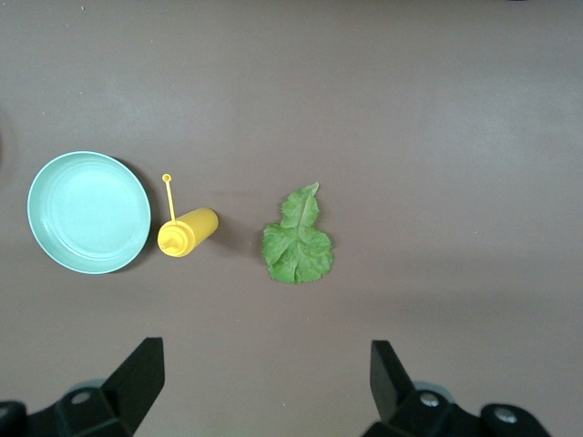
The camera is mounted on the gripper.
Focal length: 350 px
fingers to the leaf forward along the tool axis (cm) ... 41.7
the yellow squeeze bottle distance to camera (cm) ... 44.2
the leaf lateral side vs the fingertips ... right
left/right shift for the yellow squeeze bottle (cm) ... left by 12.0
